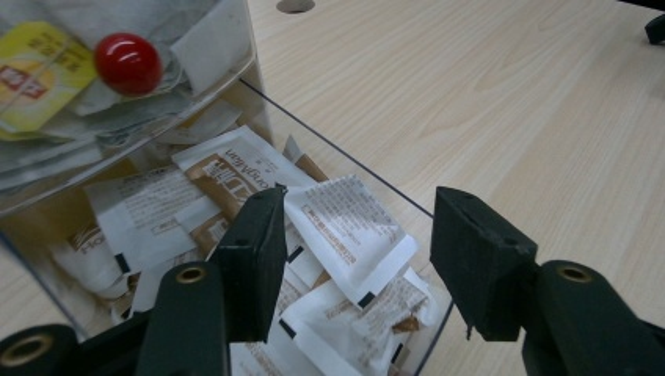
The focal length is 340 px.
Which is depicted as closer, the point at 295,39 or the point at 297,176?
the point at 297,176

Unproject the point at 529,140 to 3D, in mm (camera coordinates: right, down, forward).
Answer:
(160, -39, 275)

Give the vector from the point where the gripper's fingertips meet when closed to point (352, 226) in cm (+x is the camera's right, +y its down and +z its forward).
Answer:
(0.0, 1.1, 5.0)

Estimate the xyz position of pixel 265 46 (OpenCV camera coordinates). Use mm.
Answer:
(-73, -155, 369)

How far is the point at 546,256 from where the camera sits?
210 millimetres

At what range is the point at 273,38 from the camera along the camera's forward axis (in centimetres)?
38.0

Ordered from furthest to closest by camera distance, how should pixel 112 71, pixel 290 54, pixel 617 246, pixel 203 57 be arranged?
pixel 290 54 → pixel 617 246 → pixel 203 57 → pixel 112 71

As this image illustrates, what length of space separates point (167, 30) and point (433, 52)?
12.08 inches

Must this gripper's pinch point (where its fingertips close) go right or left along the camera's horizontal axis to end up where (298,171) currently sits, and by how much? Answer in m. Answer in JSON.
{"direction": "left", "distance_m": 0.028}

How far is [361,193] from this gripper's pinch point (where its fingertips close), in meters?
0.052

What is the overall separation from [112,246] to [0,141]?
0.203 ft

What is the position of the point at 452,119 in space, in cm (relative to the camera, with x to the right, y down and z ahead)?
(10.2, -5.9, 29.1)

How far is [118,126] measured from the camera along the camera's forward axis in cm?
11.8

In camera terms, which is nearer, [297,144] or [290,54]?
[297,144]

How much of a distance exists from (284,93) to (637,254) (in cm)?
29.0

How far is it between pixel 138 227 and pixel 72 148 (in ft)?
0.178

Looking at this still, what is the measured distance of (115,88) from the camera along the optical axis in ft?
0.324

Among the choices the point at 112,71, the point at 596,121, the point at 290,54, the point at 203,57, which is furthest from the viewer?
the point at 290,54

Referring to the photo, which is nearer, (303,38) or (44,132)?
(44,132)

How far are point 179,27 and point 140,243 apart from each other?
0.093 metres

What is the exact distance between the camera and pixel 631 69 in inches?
13.43

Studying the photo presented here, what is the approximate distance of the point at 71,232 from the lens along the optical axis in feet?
0.529

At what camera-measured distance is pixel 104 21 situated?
10.0cm

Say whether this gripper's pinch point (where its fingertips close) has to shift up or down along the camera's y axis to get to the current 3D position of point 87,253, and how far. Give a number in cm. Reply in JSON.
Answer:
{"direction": "down", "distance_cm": 2.3}

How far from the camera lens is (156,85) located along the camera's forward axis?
10.4 cm

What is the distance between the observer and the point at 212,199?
0.167 meters

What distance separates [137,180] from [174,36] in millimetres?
80
